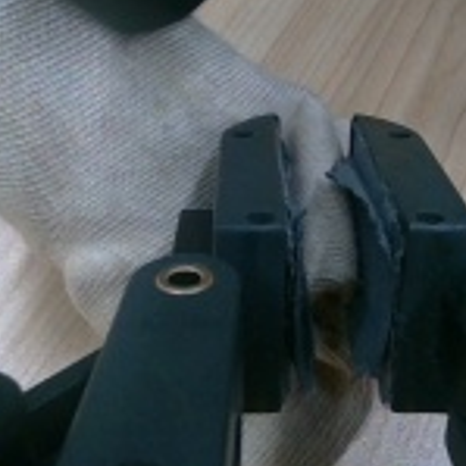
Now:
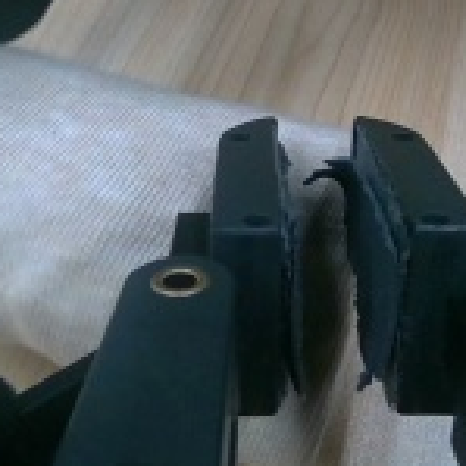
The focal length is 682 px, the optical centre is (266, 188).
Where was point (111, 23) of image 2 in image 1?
[251, 13]
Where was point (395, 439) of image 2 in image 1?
out of view
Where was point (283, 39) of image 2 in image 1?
[423, 57]
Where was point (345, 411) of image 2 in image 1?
out of view
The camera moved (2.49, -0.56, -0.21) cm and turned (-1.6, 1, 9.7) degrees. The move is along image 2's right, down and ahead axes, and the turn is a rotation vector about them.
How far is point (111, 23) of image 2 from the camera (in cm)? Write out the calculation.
Match in image 1: (251, 13)
Lens distortion: small
With the camera's turn undone = (251, 13) rotated by (1.6, -1, -9.7) degrees = (208, -1)
Parallax in x = 208 - 111 = 97 px
Pixels from centre = 208 - 266 = -58 px
Depth = (focal length * move right - pixels from centre * move ahead) / parallax = (682 * 2.49 - (-58) * (-0.21)) / 97 = (1698.18 - 12.18) / 97 = 1686 / 97 = 17.4 cm
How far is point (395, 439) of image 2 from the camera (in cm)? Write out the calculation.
Match in image 1: out of view, so can't triangulate
Depth by eye ~ 11.3 cm
